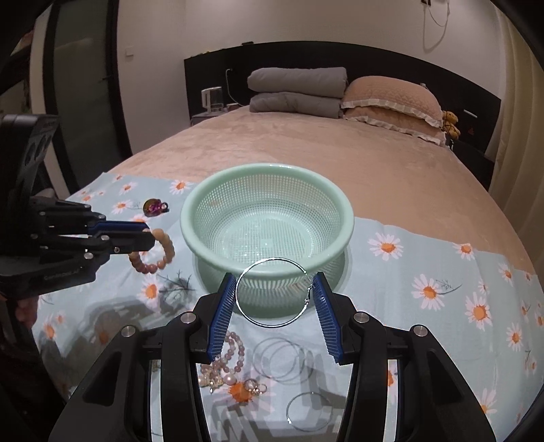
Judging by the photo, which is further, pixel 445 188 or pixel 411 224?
pixel 445 188

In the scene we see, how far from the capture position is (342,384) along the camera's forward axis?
15.1 centimetres

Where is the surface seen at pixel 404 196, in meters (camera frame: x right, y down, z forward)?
(0.301, -0.068, 0.399)

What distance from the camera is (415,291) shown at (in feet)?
0.71

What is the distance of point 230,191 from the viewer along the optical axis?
1.038 ft

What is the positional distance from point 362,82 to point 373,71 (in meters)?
0.28

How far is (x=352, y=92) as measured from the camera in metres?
1.01

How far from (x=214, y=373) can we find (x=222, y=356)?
21 mm

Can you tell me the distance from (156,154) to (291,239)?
63.9 cm

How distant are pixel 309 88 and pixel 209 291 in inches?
48.90

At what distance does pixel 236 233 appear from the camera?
0.31 metres

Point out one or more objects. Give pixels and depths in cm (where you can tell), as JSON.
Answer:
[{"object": "large silver hoop earring", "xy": [245, 306]}, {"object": "peach bead bracelet", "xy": [166, 248]}, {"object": "folded grey quilt", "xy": [295, 87], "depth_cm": 106.4}, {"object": "pink bead bracelet", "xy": [234, 350]}, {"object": "mint-green mesh basket", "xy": [190, 234]}, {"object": "iridescent charm", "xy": [152, 207], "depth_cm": 35.8}]

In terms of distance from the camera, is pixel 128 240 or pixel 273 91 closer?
pixel 128 240

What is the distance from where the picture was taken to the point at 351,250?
282 mm

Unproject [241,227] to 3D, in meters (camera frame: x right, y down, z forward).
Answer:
(-0.045, 0.003, 0.320)

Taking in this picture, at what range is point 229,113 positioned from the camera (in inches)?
46.74

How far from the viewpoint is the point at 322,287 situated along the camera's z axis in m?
0.10

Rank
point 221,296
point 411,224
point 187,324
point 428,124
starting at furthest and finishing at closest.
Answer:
point 428,124, point 411,224, point 221,296, point 187,324
